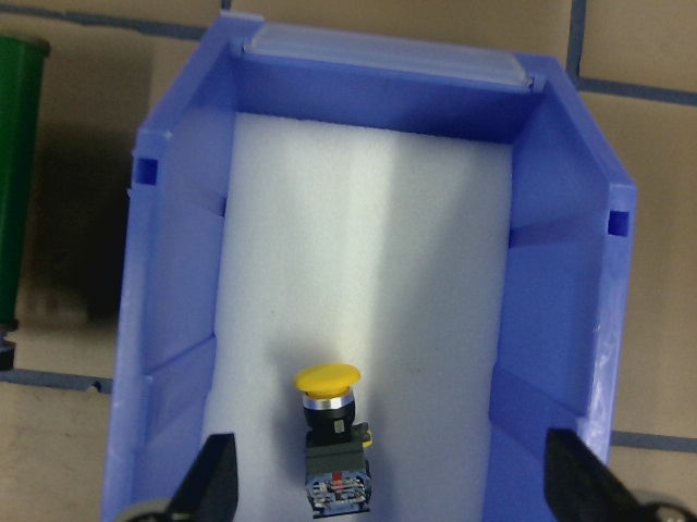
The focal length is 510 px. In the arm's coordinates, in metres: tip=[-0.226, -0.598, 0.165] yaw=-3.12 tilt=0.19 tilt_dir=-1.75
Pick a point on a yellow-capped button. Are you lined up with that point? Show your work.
Yellow-capped button: at (325, 381)
Where the gripper would land: (362, 373)
Offset right in the picture ≈ -0.022 m
Offset up in the picture ≈ -0.001 m
Picture right, in the arm's axes = (cos(yaw), sin(yaw)) = (cos(-3.12), sin(-3.12)) = (-1.000, -0.022)
Picture up, in the arm's axes = (-sin(yaw), cos(yaw)) = (0.022, -1.000)
Move = offset right × picture right + offset up × picture up = -0.022 × (-1.000, -0.022) + (-0.001) × (0.022, -1.000) = (0.022, 0.001) m
Target = tip + move = (-0.226, -0.598) + (0.022, 0.001) = (-0.204, -0.597) m
Length of the move = √(0.022² + 0.001²) = 0.022 m
Lined up (within 0.02 m)? 0.022 ≥ 0.02, so no
